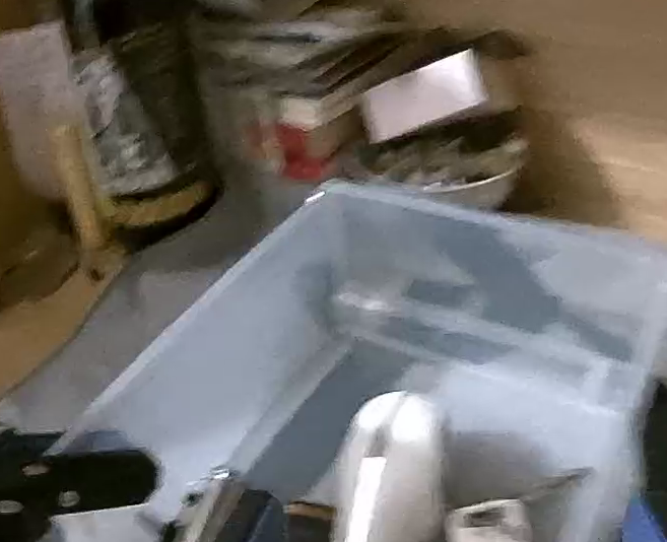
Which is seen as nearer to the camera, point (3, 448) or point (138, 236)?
point (3, 448)

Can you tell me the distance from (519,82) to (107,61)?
0.834 feet

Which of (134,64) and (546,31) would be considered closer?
(134,64)

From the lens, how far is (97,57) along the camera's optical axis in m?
0.306

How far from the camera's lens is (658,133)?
0.350 m

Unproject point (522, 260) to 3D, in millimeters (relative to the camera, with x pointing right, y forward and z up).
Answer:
(76, 248, 5)

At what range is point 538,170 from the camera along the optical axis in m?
0.411

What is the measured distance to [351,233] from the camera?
293 millimetres

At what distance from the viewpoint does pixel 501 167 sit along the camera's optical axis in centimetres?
35.7

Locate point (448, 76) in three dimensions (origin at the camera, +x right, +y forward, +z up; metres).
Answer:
(0.061, 0.341, 0.111)

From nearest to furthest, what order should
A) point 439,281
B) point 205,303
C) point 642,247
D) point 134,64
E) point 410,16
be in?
point 205,303
point 439,281
point 134,64
point 642,247
point 410,16

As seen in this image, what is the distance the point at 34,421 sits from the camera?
0.979ft

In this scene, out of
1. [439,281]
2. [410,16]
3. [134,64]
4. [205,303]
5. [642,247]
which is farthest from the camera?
[410,16]

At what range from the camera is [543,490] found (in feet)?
0.732

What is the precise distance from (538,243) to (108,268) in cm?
30.3

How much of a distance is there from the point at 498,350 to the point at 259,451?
11.9 cm

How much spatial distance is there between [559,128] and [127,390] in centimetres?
31.4

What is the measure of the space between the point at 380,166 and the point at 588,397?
7.38 inches

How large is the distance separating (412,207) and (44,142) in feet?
1.063

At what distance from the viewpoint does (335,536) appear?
0.619ft

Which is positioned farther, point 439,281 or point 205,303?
point 439,281

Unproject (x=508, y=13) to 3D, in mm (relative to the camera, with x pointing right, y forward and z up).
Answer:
(104, 367, 168)

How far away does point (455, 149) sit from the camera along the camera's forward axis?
359 millimetres
